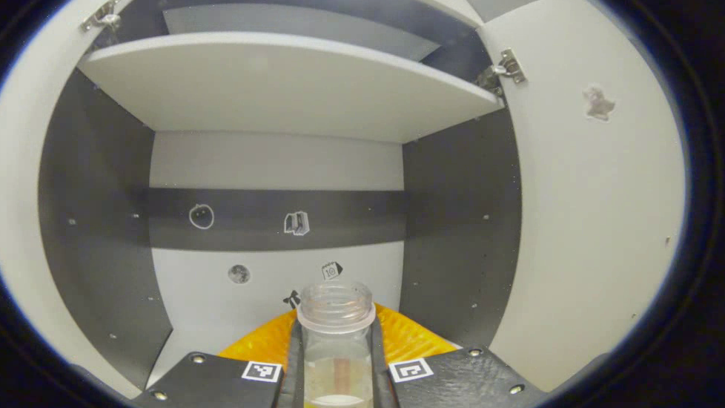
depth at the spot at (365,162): 47 cm
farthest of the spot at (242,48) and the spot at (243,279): the spot at (243,279)
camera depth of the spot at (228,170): 36 cm
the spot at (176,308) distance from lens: 31 cm
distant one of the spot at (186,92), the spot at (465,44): the spot at (465,44)
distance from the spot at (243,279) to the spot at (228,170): 22 cm
